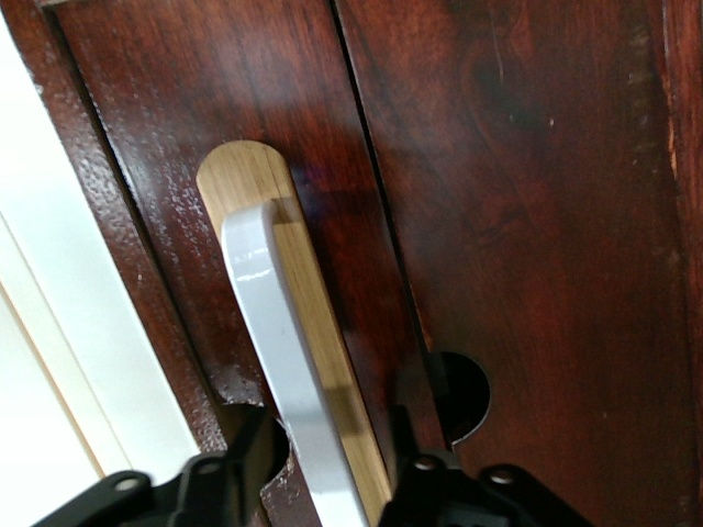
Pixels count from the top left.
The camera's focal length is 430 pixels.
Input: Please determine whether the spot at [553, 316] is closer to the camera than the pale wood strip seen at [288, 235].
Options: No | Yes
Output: No
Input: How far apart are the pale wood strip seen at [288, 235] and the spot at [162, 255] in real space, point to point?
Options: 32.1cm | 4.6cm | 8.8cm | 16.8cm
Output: 4.6cm
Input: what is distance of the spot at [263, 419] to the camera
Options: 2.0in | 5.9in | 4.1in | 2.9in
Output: 5.9in
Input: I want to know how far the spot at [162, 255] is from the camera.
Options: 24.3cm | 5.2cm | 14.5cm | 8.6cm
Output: 14.5cm
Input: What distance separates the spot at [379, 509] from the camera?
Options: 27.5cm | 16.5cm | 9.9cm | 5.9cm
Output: 16.5cm
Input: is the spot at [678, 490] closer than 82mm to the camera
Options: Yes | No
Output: No
